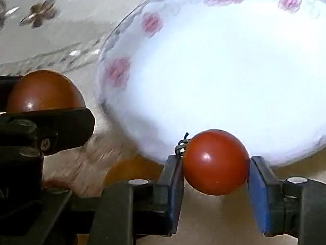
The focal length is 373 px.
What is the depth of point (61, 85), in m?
0.153
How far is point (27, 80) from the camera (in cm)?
15.4
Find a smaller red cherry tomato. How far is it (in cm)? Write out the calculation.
Location: (216, 162)
Endpoints: (216, 130), (216, 195)
Span in pixels = 195 - 130 = 65 px
True span ≈ 2.5 cm
Distance = focal length * true span / span in pixels = 373 * 2.5 / 65 = 14.3 cm
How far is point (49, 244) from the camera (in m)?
0.065
